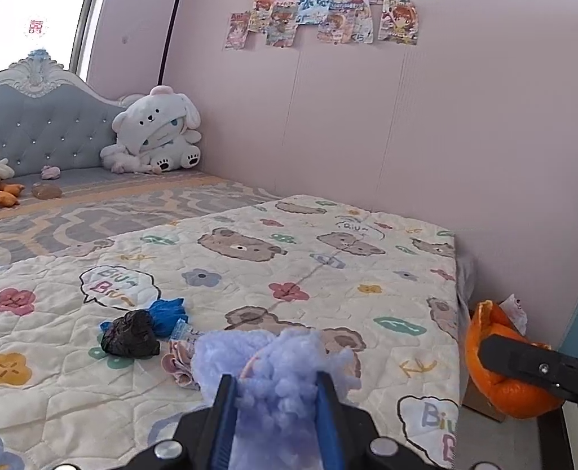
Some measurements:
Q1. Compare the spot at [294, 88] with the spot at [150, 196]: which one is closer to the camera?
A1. spot at [150, 196]

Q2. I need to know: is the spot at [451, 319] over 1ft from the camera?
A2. yep

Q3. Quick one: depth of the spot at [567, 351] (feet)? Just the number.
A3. 4.0

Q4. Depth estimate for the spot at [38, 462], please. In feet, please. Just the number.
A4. 0.7

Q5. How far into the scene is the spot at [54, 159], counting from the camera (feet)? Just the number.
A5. 5.7

